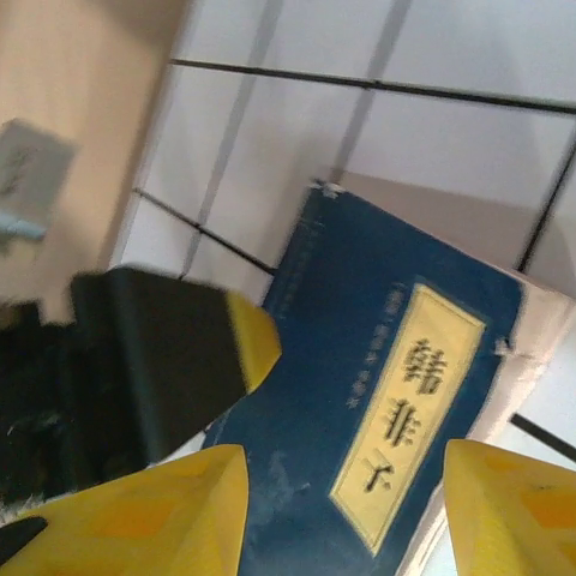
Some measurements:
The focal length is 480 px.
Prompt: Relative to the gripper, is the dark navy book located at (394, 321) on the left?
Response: No

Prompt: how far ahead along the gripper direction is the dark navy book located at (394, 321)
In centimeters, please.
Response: Along where the gripper points, the separation between its tips and the dark navy book located at (394, 321) is 7.8 centimeters.

